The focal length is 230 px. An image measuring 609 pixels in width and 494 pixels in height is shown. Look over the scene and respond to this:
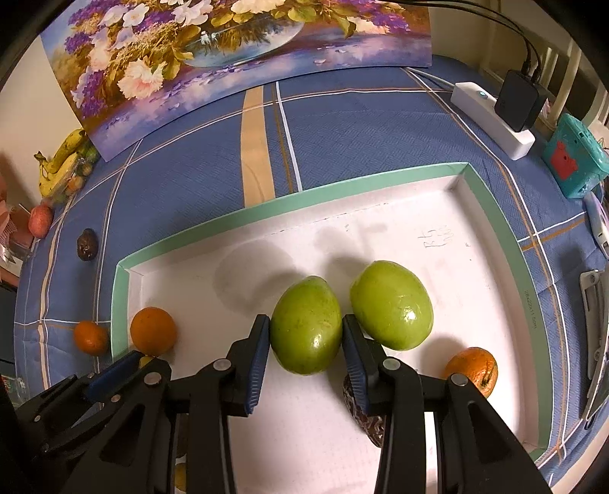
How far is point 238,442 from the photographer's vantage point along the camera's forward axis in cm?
11.3

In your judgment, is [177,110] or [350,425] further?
[177,110]

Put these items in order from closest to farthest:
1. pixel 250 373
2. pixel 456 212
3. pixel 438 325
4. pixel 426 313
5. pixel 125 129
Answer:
pixel 250 373 < pixel 426 313 < pixel 438 325 < pixel 456 212 < pixel 125 129

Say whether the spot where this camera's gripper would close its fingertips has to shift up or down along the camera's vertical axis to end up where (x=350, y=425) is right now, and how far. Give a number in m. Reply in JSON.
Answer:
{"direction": "down", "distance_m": 0.059}

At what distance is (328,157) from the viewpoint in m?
0.174

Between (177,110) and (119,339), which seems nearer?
(119,339)

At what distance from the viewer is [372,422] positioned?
9.0 centimetres

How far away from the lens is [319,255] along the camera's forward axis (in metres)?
0.149

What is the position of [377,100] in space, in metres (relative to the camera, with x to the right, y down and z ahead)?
(0.080, -0.176, 0.201)

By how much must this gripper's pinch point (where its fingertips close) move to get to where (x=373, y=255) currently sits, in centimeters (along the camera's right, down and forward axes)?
(4.3, -4.0, 1.4)

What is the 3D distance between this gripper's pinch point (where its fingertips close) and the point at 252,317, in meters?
0.036

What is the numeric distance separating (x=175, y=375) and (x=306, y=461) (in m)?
0.107

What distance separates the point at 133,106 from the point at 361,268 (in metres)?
0.385

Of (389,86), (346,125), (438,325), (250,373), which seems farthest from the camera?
(389,86)

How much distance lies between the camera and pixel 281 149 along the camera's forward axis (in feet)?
0.606

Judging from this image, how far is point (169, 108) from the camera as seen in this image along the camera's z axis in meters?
0.245

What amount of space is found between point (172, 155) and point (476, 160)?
319 millimetres

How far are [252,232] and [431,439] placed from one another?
181mm

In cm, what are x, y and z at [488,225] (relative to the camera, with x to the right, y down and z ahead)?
(12.9, -2.4, 12.3)

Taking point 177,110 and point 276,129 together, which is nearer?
point 276,129

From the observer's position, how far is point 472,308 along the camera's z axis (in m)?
0.119

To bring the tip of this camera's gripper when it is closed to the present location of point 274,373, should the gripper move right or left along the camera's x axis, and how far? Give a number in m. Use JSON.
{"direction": "left", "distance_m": 0.018}

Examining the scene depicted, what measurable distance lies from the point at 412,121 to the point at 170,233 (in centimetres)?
25.1

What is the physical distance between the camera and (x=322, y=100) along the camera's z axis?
209 mm

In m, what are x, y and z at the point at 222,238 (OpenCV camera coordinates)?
(-0.056, -0.016, 0.154)

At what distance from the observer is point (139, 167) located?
0.759ft

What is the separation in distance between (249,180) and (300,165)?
0.141 feet
